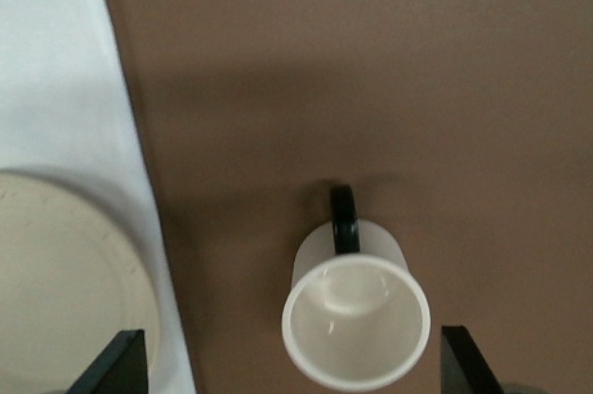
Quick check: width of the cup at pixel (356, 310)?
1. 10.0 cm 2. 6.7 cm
1

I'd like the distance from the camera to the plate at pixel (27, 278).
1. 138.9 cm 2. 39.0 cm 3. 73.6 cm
2

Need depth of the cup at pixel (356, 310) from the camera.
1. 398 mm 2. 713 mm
1

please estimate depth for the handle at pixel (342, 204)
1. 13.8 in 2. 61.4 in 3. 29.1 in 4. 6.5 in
1

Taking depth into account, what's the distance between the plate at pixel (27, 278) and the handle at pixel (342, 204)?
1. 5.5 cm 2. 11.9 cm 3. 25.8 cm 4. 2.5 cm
3

